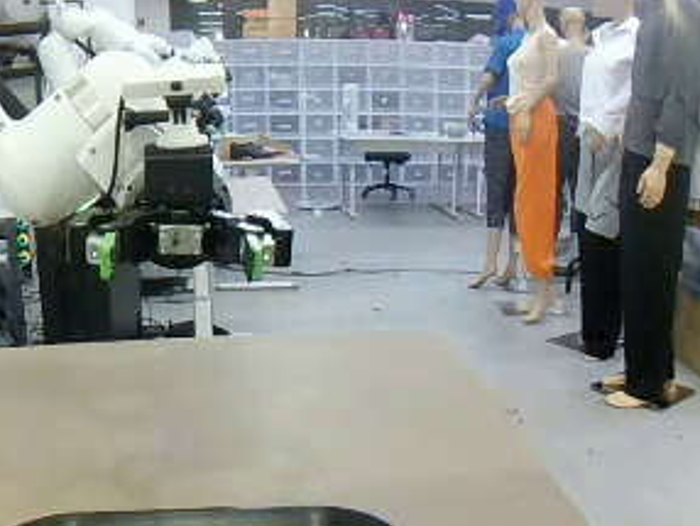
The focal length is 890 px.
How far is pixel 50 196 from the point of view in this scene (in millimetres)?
662

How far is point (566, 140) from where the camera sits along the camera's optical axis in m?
4.231

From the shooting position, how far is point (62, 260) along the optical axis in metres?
2.921

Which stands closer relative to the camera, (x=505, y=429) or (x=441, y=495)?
(x=441, y=495)

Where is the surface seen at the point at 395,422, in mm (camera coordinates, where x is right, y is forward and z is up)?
(38, 705, -125)

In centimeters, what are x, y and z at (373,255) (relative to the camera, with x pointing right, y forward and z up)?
(14.9, 554.4, 5.1)

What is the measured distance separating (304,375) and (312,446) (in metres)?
0.172

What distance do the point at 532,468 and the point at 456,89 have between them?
549.3 centimetres

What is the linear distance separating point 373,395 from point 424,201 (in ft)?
17.444

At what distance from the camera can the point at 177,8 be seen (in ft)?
18.371

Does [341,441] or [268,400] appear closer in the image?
[341,441]

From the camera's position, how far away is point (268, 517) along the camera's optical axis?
52.2 cm

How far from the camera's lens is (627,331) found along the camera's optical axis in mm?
3287

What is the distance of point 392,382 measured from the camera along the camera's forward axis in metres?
0.803

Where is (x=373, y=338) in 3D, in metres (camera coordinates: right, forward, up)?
(0.026, 0.955, -0.080)

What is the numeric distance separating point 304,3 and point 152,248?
5.330 meters

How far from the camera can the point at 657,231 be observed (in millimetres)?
3136

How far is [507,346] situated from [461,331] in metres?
0.283

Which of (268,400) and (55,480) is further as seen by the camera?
(268,400)

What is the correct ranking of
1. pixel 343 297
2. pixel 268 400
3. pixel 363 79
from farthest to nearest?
pixel 363 79 > pixel 343 297 > pixel 268 400

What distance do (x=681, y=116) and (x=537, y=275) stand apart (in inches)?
61.71

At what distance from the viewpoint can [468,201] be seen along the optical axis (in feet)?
20.094

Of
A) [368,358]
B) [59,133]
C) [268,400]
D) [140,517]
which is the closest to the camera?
[140,517]
